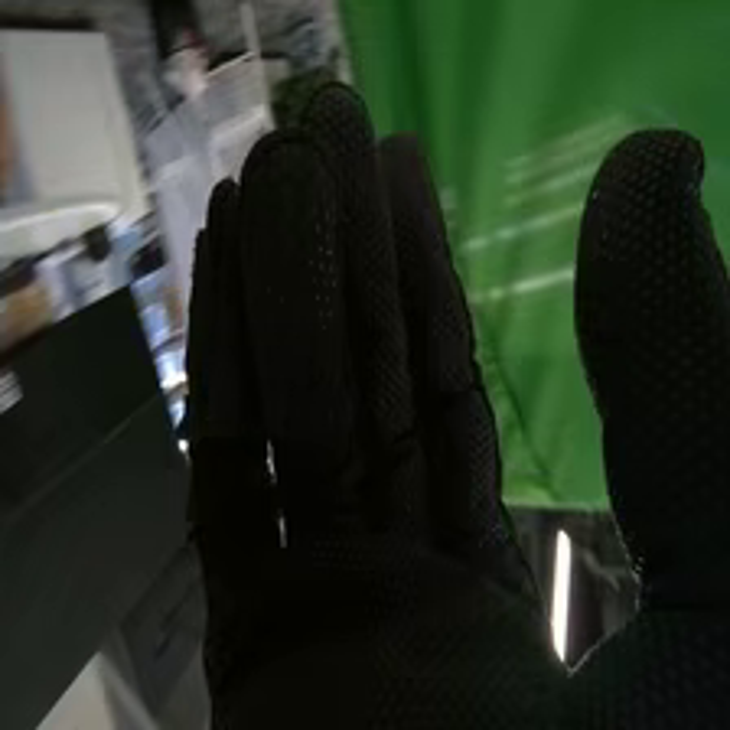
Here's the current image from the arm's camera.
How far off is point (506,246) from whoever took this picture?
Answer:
50.7 in
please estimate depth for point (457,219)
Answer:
52.8 in
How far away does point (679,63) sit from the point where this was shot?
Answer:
39.0 in
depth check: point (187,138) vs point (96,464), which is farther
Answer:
Point (187,138)
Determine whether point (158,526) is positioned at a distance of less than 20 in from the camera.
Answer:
No
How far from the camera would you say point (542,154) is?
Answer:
46.4 in
